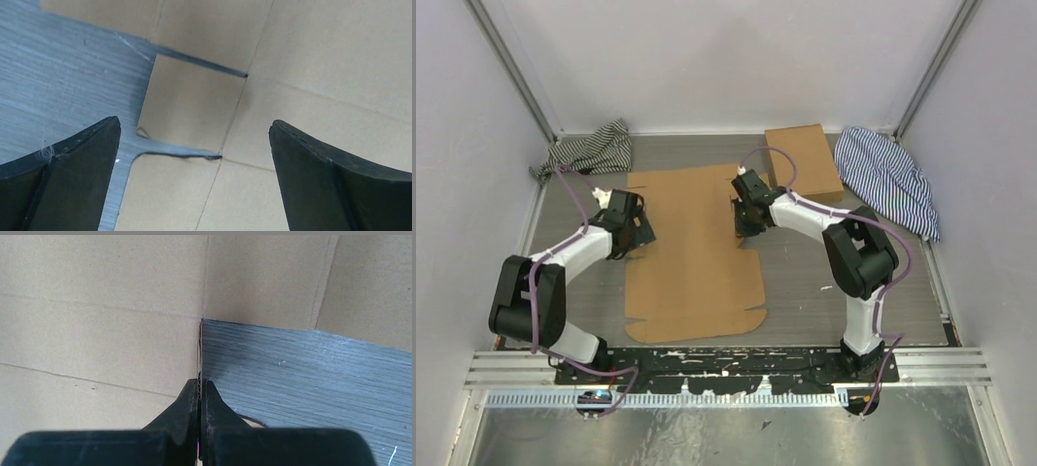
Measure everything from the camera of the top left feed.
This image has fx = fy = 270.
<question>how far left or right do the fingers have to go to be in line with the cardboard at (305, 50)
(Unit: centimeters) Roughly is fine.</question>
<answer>7 centimeters to the right</answer>
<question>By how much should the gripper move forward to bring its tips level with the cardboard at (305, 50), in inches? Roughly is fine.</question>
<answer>2 inches</answer>
